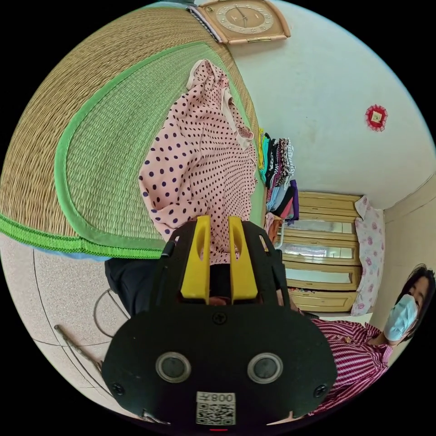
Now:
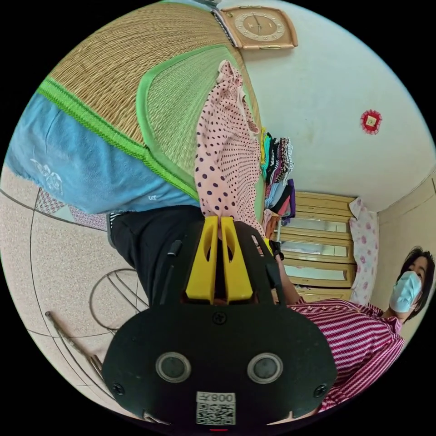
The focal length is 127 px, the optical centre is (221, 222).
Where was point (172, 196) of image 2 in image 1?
hidden
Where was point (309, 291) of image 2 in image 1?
[313, 294]
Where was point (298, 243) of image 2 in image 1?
[302, 246]
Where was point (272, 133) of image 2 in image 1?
[271, 133]
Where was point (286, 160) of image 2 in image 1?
[286, 163]
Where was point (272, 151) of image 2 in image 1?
[271, 154]
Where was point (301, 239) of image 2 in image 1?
[305, 241]
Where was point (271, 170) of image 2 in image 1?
[271, 175]
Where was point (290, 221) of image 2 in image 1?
[294, 223]
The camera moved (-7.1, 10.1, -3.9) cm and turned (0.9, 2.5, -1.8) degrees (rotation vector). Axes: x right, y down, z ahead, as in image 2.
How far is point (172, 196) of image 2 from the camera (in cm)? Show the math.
Match in image 1: hidden, so can't triangulate
Estimated depth ≈ 21.8 cm
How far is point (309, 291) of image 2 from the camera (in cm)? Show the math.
Match in image 1: (313, 294)
Lens distortion: too large to triangulate
Estimated depth ≈ 160.2 cm
